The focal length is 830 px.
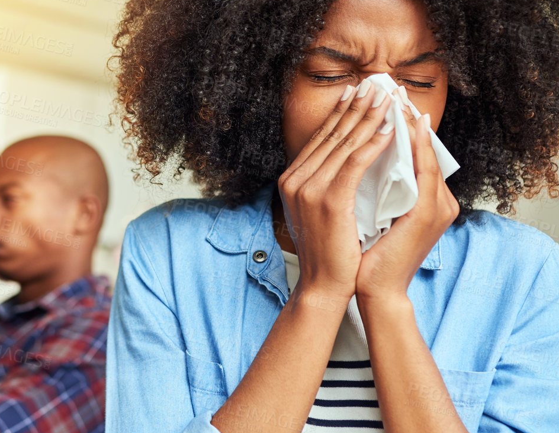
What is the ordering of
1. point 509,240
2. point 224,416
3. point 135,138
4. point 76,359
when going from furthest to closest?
1. point 76,359
2. point 135,138
3. point 509,240
4. point 224,416

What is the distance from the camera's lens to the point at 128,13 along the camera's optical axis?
4.07 feet

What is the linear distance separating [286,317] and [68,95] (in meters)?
4.68

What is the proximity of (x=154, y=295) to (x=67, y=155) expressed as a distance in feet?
3.65

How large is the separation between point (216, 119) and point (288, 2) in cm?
17

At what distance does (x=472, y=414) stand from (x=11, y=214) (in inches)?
50.8

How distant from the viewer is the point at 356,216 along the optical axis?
940 millimetres

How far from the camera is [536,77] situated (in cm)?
113

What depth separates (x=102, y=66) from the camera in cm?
524

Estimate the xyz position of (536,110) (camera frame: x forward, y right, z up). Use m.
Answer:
(1.16, 0.34, 0.14)

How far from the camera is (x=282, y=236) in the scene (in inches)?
42.7

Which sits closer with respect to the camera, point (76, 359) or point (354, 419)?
point (354, 419)

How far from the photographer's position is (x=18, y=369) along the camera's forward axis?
5.22ft

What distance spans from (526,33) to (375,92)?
0.99 ft

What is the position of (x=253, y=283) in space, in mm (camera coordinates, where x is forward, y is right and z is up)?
(1025, -32, -82)

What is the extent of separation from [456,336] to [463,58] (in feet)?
1.10

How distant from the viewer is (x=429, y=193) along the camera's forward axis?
0.91 m

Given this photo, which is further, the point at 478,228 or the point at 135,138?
the point at 135,138

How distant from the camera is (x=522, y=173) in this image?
1.22 m

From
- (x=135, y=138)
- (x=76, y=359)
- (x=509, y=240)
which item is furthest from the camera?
(x=76, y=359)

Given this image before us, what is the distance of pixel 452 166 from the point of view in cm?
95

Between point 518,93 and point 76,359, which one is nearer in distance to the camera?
point 518,93

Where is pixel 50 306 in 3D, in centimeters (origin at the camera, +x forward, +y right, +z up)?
(174, -49, -19)
